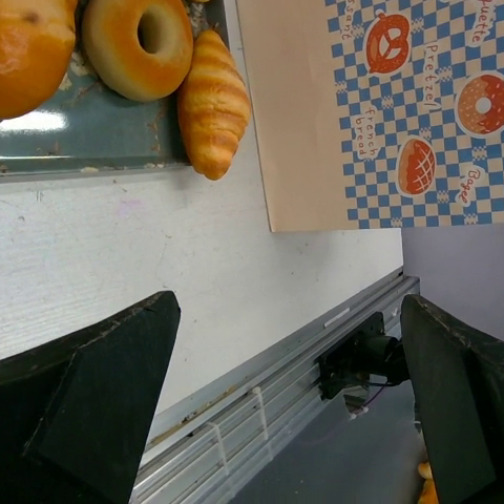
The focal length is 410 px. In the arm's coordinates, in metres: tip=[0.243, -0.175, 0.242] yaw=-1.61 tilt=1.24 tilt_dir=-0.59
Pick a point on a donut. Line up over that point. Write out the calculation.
Donut: pixel (138, 41)
Spot straight below the gripper: (16, 289)
Offset right in the image: about 0.053 m
Offset up in the image: about 0.183 m
Image right, in the arm's axes = (cos(yaw), sin(yaw)) = (cos(-1.61), sin(-1.61)) = (-0.039, -0.999)
Image up, in the arm's axes = (-sin(yaw), cos(yaw)) = (0.999, -0.039)
Move = offset right * image right + offset up * image up = 0.053 * (-0.039, -0.999) + 0.183 * (0.999, -0.039) = (0.181, -0.060) m
Goal = tip + move = (0.243, -0.175) + (0.181, -0.060) = (0.424, -0.235) m
Distance to move = sqrt(0.181^2 + (-0.060)^2) = 0.191 m
Already lined up (within 0.02 m)? 0.191 >= 0.02, so no
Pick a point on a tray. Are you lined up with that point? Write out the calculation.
Tray: pixel (89, 130)
Spot straight below the gripper: (16, 289)
Offset right in the image: about 0.041 m
Offset up in the image: about 0.121 m
Image right, in the arm's axes = (cos(yaw), sin(yaw)) = (cos(-1.61), sin(-1.61)) = (-0.039, -0.999)
Image up, in the arm's axes = (-sin(yaw), cos(yaw)) = (0.999, -0.039)
Move = offset right * image right + offset up * image up = 0.041 * (-0.039, -0.999) + 0.121 * (0.999, -0.039) = (0.119, -0.046) m
Goal = tip + move = (0.243, -0.175) + (0.119, -0.046) = (0.362, -0.221) m
Distance to move = sqrt(0.119^2 + (-0.046)^2) = 0.128 m
Lined up (within 0.02 m)? 0.128 >= 0.02, so no
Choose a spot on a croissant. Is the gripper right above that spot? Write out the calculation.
Croissant: pixel (212, 100)
Spot straight below the gripper: (16, 289)
Offset right in the image: about 0.119 m
Offset up in the image: about 0.160 m
Image right, in the arm's axes = (cos(yaw), sin(yaw)) = (cos(-1.61), sin(-1.61)) = (-0.039, -0.999)
Image up, in the arm's axes = (-sin(yaw), cos(yaw)) = (0.999, -0.039)
Move = offset right * image right + offset up * image up = 0.119 * (-0.039, -0.999) + 0.160 * (0.999, -0.039) = (0.155, -0.125) m
Goal = tip + move = (0.243, -0.175) + (0.155, -0.125) = (0.398, -0.300) m
Distance to move = sqrt(0.155^2 + (-0.125)^2) = 0.199 m
Lined up (within 0.02 m)? 0.199 >= 0.02, so no
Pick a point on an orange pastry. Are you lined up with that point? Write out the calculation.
Orange pastry: pixel (23, 39)
Spot straight below the gripper: (16, 289)
Offset right in the image: about -0.027 m
Offset up in the image: about 0.140 m
Image right, in the arm's axes = (cos(yaw), sin(yaw)) = (cos(-1.61), sin(-1.61)) = (-0.039, -0.999)
Image up, in the arm's axes = (-sin(yaw), cos(yaw)) = (0.999, -0.039)
Move = offset right * image right + offset up * image up = -0.027 * (-0.039, -0.999) + 0.140 * (0.999, -0.039) = (0.141, 0.022) m
Goal = tip + move = (0.243, -0.175) + (0.141, 0.022) = (0.384, -0.153) m
Distance to move = sqrt(0.141^2 + 0.022^2) = 0.143 m
Lined up (within 0.02 m)? 0.143 >= 0.02, so no
